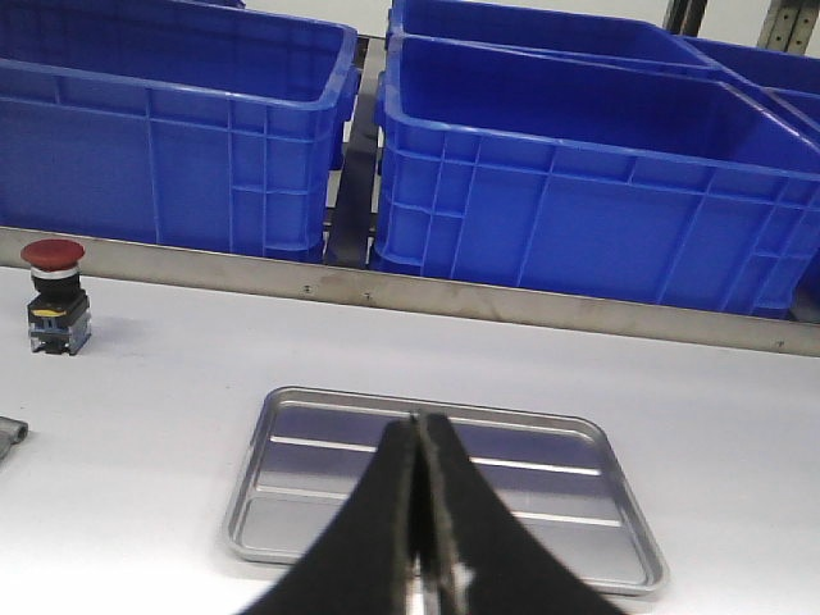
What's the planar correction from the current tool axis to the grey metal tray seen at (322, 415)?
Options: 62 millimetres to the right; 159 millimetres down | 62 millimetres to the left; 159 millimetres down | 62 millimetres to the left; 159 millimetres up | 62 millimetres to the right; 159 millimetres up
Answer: 62 millimetres to the left; 159 millimetres down
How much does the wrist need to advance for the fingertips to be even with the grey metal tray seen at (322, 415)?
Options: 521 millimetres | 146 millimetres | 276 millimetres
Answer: 276 millimetres
